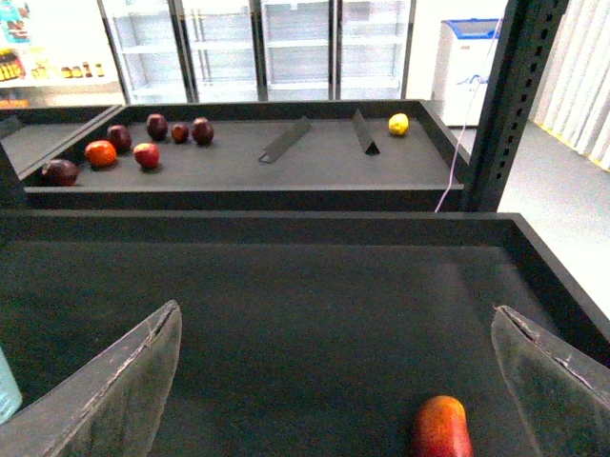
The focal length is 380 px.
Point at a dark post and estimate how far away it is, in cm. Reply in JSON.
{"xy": [504, 94], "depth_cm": 63.3}
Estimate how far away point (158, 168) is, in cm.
112.7
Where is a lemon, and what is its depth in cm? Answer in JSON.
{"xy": [397, 123], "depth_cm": 127.1}
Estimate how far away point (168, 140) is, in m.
1.329
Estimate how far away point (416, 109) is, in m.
1.411
